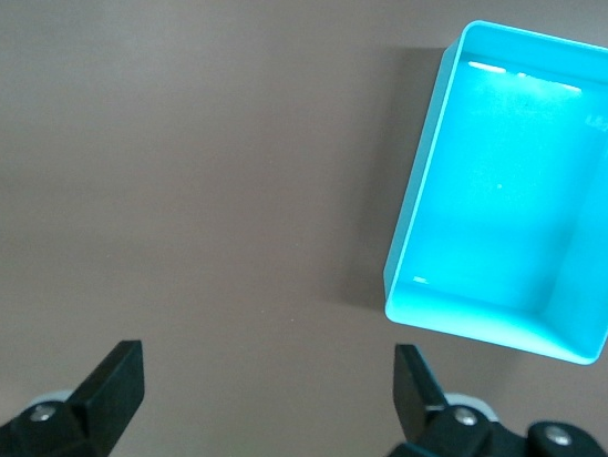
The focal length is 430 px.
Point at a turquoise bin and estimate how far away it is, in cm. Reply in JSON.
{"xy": [525, 217], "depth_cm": 54.3}
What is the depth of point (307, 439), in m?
0.622
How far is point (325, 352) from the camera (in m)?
0.594
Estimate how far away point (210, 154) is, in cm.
55.0
